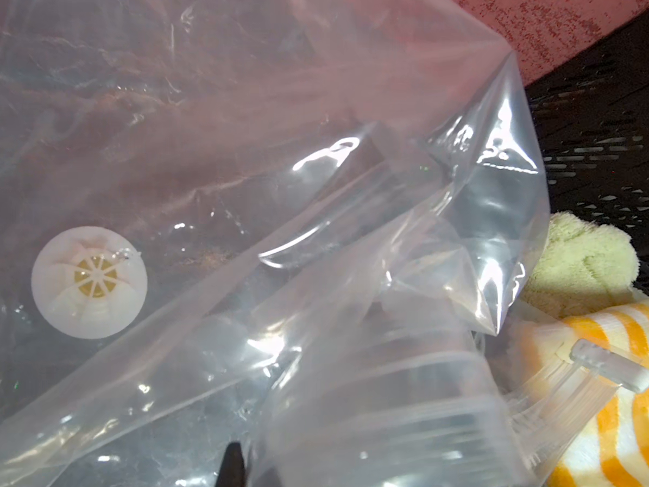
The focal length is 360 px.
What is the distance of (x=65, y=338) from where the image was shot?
0.500 ft

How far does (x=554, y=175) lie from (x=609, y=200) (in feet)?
0.215

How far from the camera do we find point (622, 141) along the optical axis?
481 millimetres

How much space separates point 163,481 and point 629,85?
59.3 cm

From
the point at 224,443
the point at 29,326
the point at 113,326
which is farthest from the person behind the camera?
the point at 224,443

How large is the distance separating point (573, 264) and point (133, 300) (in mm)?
369

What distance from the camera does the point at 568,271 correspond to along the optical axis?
1.229 ft

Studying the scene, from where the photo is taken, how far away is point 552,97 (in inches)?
22.00

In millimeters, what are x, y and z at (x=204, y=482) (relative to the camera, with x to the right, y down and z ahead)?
(-63, 117, 180)

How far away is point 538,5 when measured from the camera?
49.6 cm

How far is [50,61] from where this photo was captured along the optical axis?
0.606 ft

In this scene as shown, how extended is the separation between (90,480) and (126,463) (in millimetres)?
16

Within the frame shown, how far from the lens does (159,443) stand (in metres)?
0.169

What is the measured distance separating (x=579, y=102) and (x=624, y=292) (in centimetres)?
24.9

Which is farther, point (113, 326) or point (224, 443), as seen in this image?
point (224, 443)

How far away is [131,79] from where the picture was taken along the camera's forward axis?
0.218 meters

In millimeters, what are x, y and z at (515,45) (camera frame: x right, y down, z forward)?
(236, -237, 538)

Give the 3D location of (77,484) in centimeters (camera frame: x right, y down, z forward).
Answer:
(-10.9, 10.0, 14.0)

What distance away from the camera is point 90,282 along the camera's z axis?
16.7 cm

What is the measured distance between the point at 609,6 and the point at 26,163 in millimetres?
615

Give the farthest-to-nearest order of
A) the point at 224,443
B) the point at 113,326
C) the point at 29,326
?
the point at 224,443
the point at 113,326
the point at 29,326

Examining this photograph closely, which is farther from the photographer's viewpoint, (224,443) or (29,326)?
(224,443)
